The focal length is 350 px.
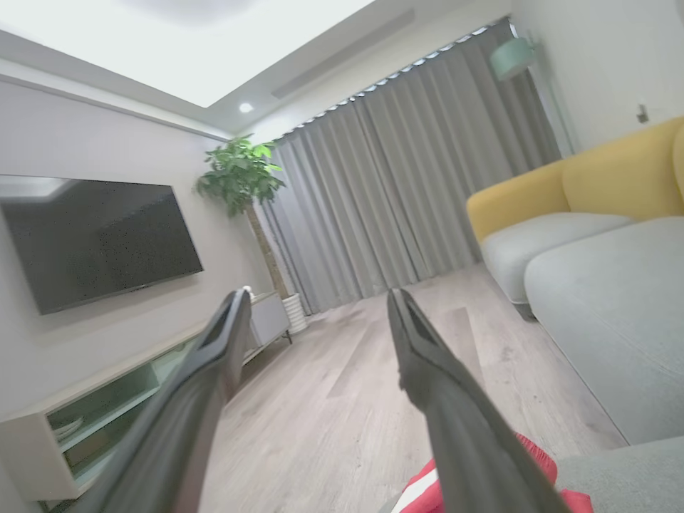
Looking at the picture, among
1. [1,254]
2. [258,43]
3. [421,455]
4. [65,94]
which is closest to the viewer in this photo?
[421,455]

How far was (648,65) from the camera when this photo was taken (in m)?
1.74

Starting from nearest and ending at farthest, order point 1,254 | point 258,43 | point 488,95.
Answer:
point 1,254
point 258,43
point 488,95

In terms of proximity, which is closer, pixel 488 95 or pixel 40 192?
pixel 40 192

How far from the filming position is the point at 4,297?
146.5 cm

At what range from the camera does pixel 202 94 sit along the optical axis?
3.10 metres

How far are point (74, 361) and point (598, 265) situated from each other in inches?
88.89

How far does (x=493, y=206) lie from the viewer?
2700 millimetres

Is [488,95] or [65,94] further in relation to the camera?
[488,95]

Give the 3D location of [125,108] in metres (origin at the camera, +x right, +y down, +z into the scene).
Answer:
(-1.625, -1.118, 2.523)

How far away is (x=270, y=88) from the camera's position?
3.45 meters

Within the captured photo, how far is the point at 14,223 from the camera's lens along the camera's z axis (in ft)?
4.99

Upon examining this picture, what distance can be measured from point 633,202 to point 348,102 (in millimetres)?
2794

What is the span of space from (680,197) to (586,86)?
1443 mm

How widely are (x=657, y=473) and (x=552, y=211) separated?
2547 millimetres

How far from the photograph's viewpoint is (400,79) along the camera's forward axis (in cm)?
359.3

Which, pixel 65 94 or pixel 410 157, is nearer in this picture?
pixel 65 94

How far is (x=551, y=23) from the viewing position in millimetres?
2552

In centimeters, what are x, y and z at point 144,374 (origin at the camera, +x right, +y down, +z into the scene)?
(-102.5, 61.2, 170.2)

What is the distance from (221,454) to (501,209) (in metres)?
2.43

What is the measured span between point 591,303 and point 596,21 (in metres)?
2.04

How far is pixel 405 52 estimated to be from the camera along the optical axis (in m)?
3.52

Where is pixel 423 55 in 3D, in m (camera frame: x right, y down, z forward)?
(0.784, -1.940, 3.482)
